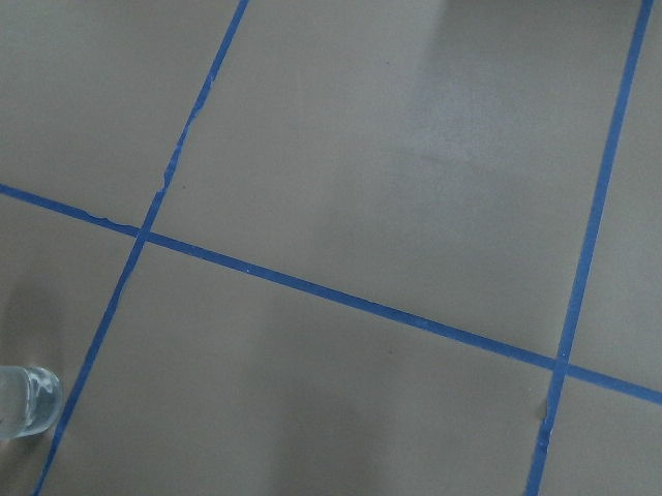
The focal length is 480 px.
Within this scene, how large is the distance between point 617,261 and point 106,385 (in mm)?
473

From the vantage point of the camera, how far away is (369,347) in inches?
16.69

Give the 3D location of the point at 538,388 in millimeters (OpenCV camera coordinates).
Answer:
(174, 120, 403)

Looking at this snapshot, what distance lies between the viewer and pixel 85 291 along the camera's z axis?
1.511 ft

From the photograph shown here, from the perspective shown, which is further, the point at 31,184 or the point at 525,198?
the point at 31,184

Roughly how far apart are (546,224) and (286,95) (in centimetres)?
28.3

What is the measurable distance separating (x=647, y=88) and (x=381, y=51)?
258 mm

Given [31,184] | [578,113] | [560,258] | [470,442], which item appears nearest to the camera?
[470,442]

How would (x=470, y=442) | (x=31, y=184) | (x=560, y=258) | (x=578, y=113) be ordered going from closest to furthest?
(x=470, y=442) → (x=560, y=258) → (x=578, y=113) → (x=31, y=184)

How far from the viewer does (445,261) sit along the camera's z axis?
17.14 inches

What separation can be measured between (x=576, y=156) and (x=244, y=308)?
0.340 meters

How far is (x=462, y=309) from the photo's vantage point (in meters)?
0.424

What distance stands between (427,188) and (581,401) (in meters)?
0.225

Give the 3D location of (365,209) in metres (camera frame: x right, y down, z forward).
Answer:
(0.032, -0.035, 0.454)

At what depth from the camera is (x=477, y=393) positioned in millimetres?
407

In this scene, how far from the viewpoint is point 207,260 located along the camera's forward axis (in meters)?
0.457

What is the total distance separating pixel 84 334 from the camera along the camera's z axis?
1.478 feet

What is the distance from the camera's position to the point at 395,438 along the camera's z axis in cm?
40.5

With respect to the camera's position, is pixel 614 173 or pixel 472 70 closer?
pixel 614 173

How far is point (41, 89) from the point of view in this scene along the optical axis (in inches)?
20.48

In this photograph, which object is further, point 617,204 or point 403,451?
point 617,204

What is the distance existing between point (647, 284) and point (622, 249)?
36 millimetres

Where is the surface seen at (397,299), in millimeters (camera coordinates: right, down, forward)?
(59, 48, 432)
